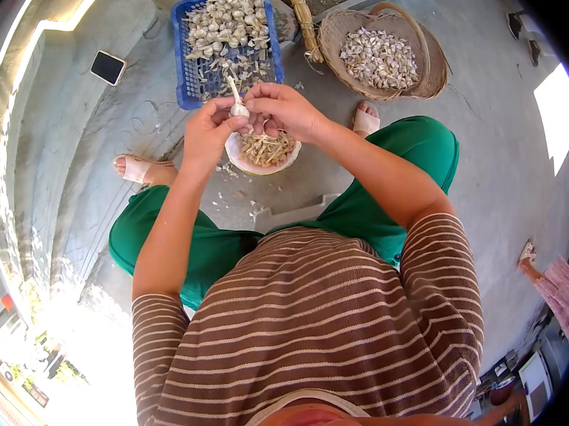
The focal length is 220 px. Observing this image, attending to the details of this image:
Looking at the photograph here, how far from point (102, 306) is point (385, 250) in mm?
2332

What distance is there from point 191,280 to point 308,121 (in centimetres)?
35.3

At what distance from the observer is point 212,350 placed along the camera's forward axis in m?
0.19

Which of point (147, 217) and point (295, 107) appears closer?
point (295, 107)

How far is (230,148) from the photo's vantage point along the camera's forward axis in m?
0.59

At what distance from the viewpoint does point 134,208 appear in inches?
14.54

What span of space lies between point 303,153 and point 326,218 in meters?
0.41

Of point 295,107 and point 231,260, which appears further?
point 231,260

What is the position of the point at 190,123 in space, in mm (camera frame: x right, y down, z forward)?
(-124, -124, 261)

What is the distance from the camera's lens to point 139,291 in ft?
0.93

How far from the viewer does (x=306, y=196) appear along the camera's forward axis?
2.870 ft

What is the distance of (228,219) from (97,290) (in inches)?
61.94

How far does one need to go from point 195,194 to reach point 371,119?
658 millimetres

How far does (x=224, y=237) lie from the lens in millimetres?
480

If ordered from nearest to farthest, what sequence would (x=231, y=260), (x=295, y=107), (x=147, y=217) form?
(x=295, y=107)
(x=147, y=217)
(x=231, y=260)

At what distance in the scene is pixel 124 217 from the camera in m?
0.35

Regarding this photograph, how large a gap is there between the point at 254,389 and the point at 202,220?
1.649ft

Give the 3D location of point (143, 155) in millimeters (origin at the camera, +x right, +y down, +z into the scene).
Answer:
(-501, -215, 651)

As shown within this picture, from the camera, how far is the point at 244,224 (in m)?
0.90

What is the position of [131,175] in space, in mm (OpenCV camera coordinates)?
(-502, -132, 594)

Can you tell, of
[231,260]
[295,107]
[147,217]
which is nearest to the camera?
[295,107]

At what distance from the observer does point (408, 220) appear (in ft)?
0.97
